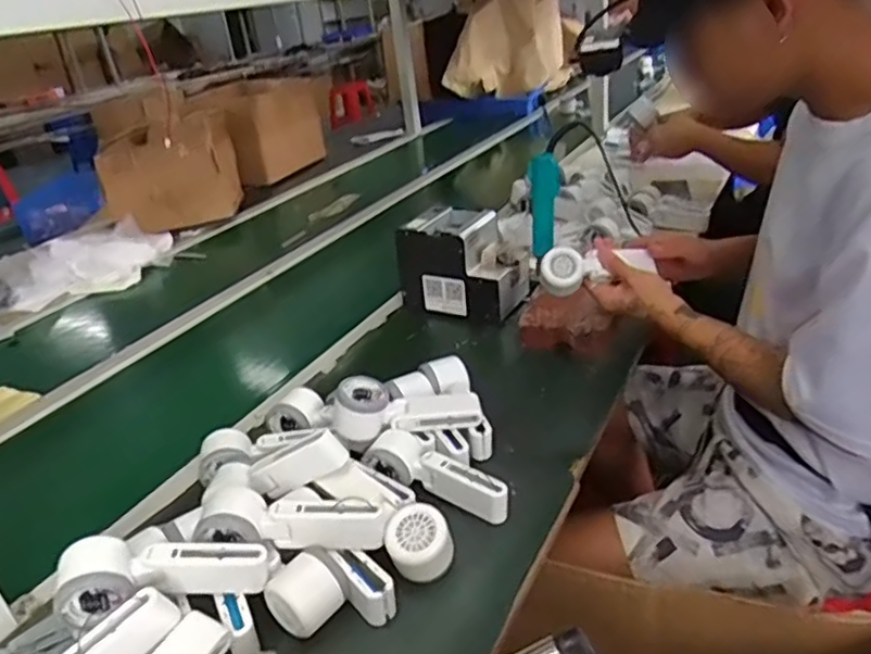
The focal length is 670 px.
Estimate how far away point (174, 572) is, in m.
0.547
